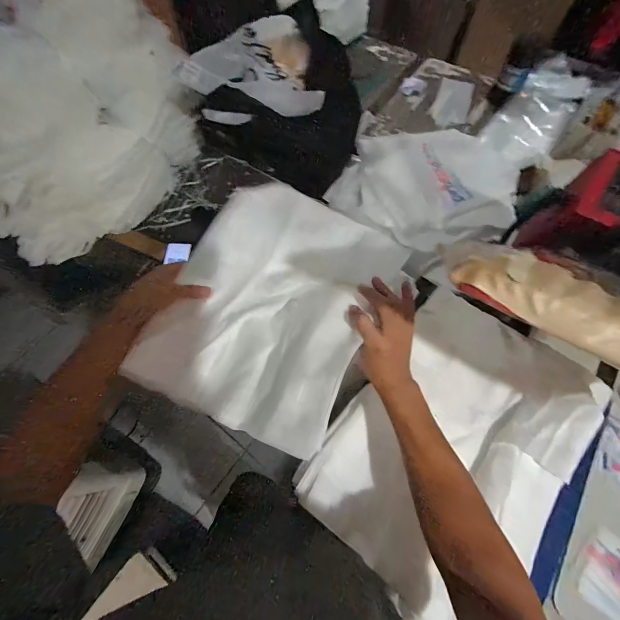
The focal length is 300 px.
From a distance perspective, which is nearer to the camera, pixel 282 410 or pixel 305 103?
pixel 282 410

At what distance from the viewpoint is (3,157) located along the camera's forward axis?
0.627 m

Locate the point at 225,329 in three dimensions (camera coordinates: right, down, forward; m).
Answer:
(-0.131, 0.031, 0.463)

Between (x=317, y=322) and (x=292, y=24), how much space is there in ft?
2.416

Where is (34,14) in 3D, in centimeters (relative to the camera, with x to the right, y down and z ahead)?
(-55.6, -59.4, 60.9)

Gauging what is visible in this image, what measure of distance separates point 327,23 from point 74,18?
32.72 inches

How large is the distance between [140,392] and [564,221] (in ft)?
2.168

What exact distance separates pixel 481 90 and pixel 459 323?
970 millimetres

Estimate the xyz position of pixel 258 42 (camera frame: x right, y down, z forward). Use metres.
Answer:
(-0.115, -0.592, 0.681)

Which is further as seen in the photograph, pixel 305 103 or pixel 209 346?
pixel 305 103

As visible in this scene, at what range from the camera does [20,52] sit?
0.610m

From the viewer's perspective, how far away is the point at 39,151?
0.671 meters

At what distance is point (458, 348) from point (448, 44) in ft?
6.462

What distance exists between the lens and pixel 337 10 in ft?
3.585

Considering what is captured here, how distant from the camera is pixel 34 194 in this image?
2.259ft

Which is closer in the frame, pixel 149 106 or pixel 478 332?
pixel 478 332

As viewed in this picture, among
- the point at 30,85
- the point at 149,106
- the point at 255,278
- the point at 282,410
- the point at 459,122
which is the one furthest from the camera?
the point at 459,122

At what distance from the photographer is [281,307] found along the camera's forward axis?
478mm

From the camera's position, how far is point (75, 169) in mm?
722

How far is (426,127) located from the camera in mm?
1039

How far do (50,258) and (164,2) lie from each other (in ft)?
2.255

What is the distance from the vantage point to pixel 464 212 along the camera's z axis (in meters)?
0.801

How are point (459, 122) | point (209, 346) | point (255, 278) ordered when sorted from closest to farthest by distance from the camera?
point (209, 346) → point (255, 278) → point (459, 122)
